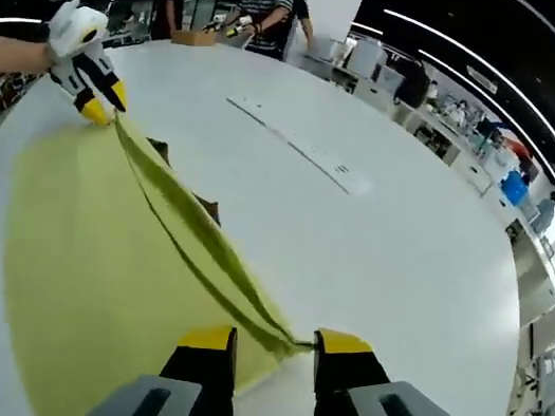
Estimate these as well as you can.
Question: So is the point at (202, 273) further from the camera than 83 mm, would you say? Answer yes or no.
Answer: yes

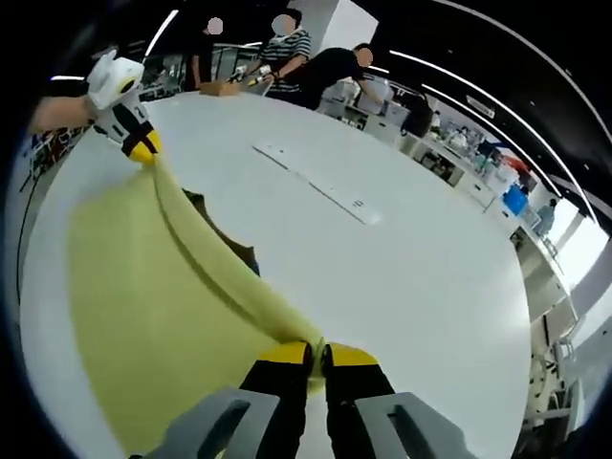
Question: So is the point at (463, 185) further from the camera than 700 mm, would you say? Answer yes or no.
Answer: yes

